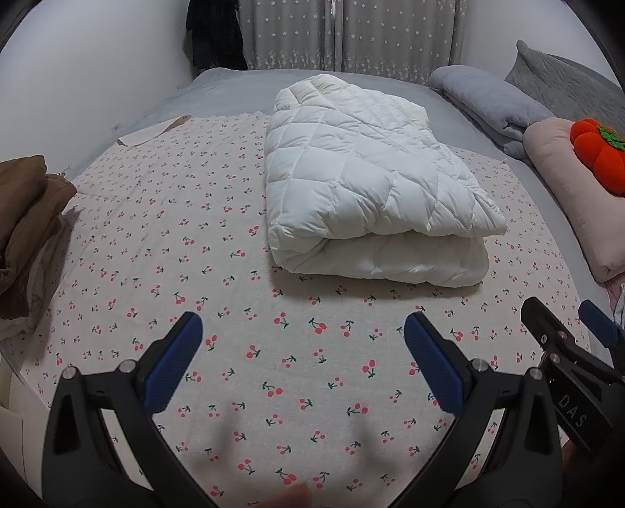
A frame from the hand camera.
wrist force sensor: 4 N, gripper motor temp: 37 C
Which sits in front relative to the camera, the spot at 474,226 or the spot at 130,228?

spot at 474,226

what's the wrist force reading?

The wrist force sensor reads 4 N.

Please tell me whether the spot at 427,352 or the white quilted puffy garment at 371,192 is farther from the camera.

white quilted puffy garment at 371,192

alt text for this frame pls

A black two-jawed gripper faces a folded white quilt on a bed, with pillows off to the right.

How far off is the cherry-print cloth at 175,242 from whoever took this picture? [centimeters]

29.6

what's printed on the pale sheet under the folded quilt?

Small red cherries with green stems

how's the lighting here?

Soft and fairly even

